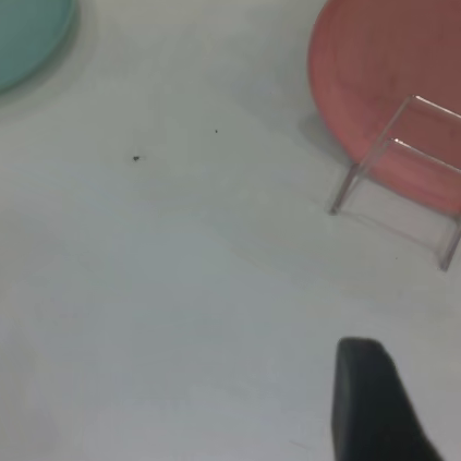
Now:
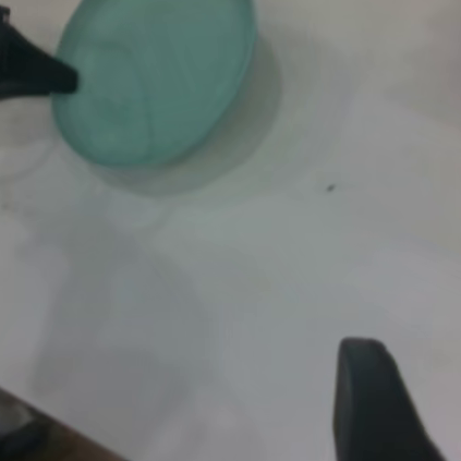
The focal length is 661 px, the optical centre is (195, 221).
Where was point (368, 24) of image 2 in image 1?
[195, 6]
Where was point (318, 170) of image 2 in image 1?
[127, 139]
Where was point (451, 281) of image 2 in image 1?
[234, 261]
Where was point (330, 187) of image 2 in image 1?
[135, 158]
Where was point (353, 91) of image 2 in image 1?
[172, 67]
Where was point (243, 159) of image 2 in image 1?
[52, 115]
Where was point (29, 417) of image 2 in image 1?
out of view
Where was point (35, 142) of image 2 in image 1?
out of view
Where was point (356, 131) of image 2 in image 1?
[169, 107]
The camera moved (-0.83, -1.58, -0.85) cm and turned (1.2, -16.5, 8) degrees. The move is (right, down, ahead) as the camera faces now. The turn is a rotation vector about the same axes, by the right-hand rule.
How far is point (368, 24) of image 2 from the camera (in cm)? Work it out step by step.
Same point in image 1: (195, 6)
Lens distortion: small
Without the rotation = (195, 6) rotated by (-1.2, 16.5, -8) degrees = (359, 2)
Disparity in y = 2 - 24 = -22 px
Pixels from centre = 2 - 221 = -219 px
Depth = (focal length · move down - pixels from centre · move ahead) / disparity = (661 · (-1.58) - (-219) · (-0.85)) / (-22) = (-1044.38 - 186.15) / (-22) = -1230.53 / (-22) = 55.9 cm
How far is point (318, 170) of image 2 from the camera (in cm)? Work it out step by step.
Same point in image 1: (127, 139)
Lens distortion: small
Without the rotation = (127, 139) rotated by (-1.2, 16.5, -8) degrees = (308, 149)
Disparity in y = 149 - 170 = -21 px
Pixels from centre = 149 - 221 = -72 px
Depth = (focal length · move down - pixels from centre · move ahead) / disparity = (661 · (-1.58) - (-72) · (-0.85)) / (-21) = (-1044.38 - 61.2) / (-21) = -1105.58 / (-21) = 52.6 cm
